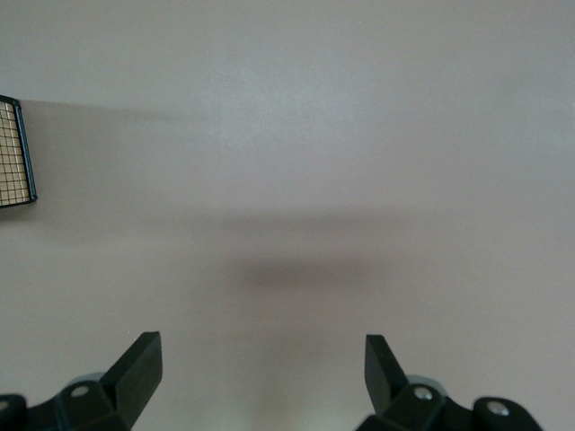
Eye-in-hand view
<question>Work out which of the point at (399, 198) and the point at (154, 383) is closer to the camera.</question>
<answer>Should be the point at (154, 383).</answer>
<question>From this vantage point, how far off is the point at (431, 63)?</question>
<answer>I'd estimate 51.4 cm.</answer>
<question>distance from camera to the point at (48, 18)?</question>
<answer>I'd say 50.0 cm.</answer>
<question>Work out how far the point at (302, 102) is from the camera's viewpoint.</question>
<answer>That's 52.3 cm.</answer>
